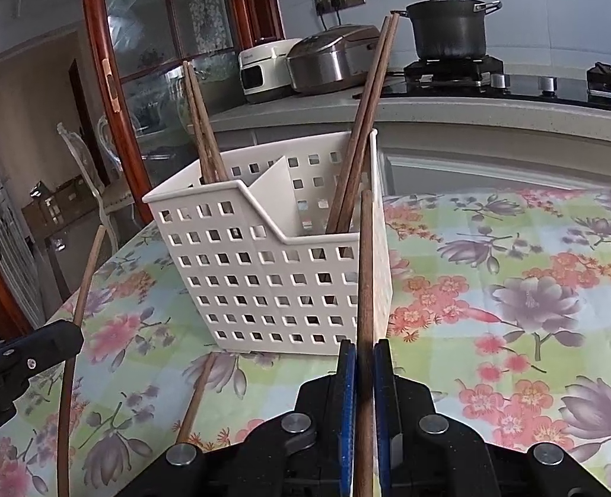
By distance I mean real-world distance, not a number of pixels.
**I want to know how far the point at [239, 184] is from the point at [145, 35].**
148.4cm

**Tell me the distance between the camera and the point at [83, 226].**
396.0cm

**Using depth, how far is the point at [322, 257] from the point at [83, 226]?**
467.7cm

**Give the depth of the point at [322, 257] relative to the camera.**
21.9cm

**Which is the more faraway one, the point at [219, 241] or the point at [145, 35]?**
the point at [145, 35]

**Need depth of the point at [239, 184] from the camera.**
20.4cm

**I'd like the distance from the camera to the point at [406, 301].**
30.8cm

